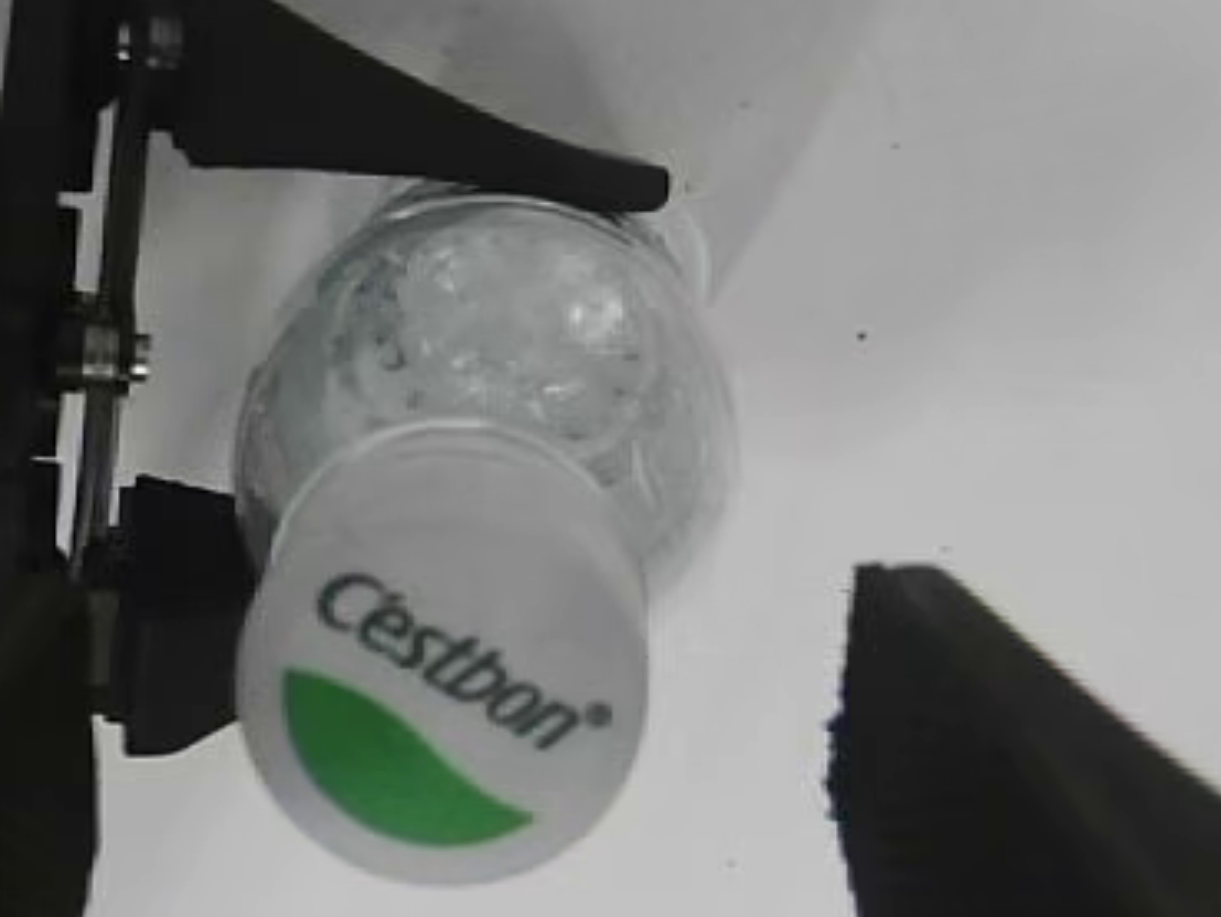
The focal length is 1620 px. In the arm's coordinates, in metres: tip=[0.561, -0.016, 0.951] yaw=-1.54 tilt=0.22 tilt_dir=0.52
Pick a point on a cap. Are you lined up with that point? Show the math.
Cap: at (441, 693)
Where the gripper would land: (472, 694)
Error right in the picture: about -0.002 m
Error up in the picture: about 0.001 m
Picture right, in the arm's axes = (cos(yaw), sin(yaw)) = (cos(-1.54), sin(-1.54)) = (0.031, -1.000)
Picture up, in the arm's axes = (-sin(yaw), cos(yaw)) = (1.000, 0.031)
Move = error right * picture right + error up * picture up = -0.002 * (0.031, -1.000) + 0.001 * (1.000, 0.031) = (0.001, 0.002) m
Target = tip + move = (0.561, -0.016) + (0.001, 0.002) = (0.562, -0.014) m
Length of the move = sqrt(0.001^2 + 0.002^2) = 0.002 m
Lined up (within 0.02 m)? 0.002 < 0.02, so yes
